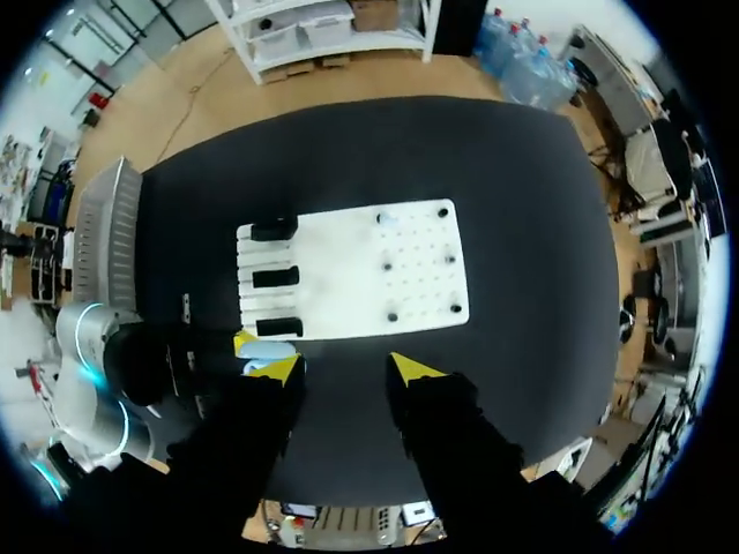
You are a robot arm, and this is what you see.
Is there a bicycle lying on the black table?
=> No, there isn't.
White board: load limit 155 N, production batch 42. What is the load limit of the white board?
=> The load limit of the white board is 155 N.
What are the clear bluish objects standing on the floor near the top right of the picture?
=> They are large plastic water bottles.
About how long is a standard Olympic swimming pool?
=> A standard Olympic swimming pool is 50 metres long.
Hey, how wide's the board @ <370, 271>?
=> 16.0 centimetres
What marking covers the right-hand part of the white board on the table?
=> A grid of small dots or holes
